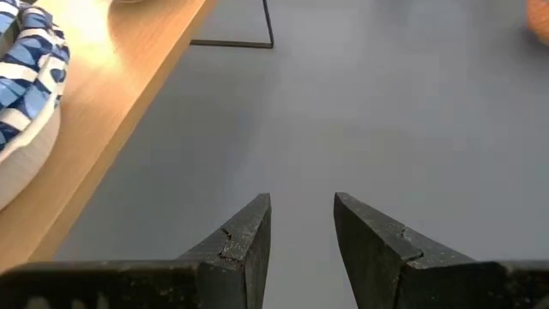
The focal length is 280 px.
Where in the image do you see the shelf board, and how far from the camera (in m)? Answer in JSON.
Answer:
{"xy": [129, 86], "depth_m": 0.197}

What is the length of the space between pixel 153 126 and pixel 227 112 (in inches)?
4.36

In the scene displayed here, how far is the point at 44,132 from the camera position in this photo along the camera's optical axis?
154 mm

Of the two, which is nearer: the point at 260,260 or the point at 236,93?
the point at 260,260

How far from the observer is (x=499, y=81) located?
340 mm

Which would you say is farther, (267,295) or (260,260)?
(267,295)

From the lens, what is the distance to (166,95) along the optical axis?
42.7 cm

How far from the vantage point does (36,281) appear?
0.115ft

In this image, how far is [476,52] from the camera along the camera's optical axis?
0.372 meters

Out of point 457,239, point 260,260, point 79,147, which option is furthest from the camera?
point 457,239

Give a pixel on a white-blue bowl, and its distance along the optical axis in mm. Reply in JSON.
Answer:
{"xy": [26, 86], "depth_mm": 123}

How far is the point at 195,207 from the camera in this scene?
0.317 metres

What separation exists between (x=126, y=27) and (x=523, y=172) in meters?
0.402

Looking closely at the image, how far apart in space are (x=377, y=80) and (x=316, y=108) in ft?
0.309

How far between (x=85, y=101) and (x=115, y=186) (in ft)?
0.612

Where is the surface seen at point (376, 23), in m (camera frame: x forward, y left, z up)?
(0.439, -0.158, 0.213)

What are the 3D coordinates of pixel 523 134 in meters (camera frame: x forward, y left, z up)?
(0.297, -0.267, 0.025)

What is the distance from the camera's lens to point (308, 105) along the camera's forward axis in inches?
14.55

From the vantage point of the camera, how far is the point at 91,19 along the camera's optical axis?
258 mm
